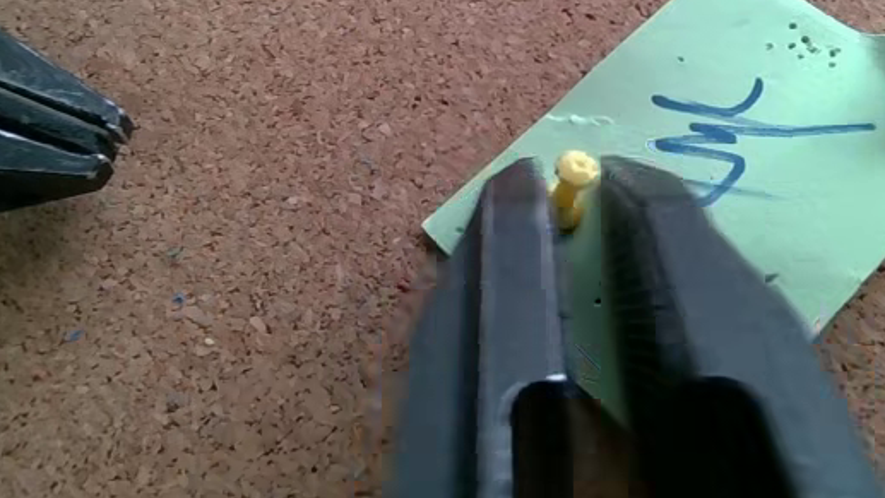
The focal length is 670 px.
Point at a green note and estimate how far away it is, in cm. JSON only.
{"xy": [817, 134], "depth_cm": 10.7}
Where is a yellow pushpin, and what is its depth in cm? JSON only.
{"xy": [577, 170], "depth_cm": 9.4}
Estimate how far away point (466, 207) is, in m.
0.105
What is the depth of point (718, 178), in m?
0.105
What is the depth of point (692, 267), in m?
0.069
